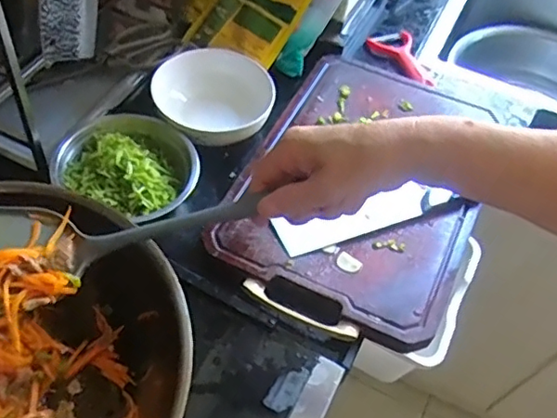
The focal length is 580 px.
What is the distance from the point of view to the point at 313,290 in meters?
0.606

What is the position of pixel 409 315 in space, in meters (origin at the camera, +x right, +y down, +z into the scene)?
(0.133, 0.109, 0.599)

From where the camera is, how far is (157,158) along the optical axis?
26.84 inches

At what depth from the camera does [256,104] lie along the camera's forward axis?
2.609 ft

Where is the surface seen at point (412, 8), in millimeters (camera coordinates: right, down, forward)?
(222, -334, 1018)

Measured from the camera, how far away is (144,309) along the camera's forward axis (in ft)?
1.566

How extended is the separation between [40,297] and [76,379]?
10.4 cm

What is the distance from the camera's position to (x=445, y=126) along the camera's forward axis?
1.307 ft

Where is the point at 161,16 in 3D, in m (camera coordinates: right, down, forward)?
(-0.172, -0.279, 0.841)

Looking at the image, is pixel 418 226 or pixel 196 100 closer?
pixel 418 226

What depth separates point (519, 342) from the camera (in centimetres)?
110.5

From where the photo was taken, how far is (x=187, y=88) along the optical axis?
742 millimetres

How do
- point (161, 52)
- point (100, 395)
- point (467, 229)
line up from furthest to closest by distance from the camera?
point (161, 52), point (467, 229), point (100, 395)

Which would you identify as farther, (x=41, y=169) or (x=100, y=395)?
(x=41, y=169)

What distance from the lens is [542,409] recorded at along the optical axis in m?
1.215

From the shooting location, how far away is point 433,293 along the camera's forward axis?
24.59 inches

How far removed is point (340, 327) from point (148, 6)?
21.43 inches

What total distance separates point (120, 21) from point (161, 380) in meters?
0.603

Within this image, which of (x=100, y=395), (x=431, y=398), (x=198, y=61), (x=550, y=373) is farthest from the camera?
(x=431, y=398)

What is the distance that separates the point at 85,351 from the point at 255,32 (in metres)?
0.507

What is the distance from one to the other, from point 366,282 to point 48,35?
16.80 inches

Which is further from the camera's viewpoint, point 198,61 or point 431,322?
point 198,61

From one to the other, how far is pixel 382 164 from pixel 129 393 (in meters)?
0.271
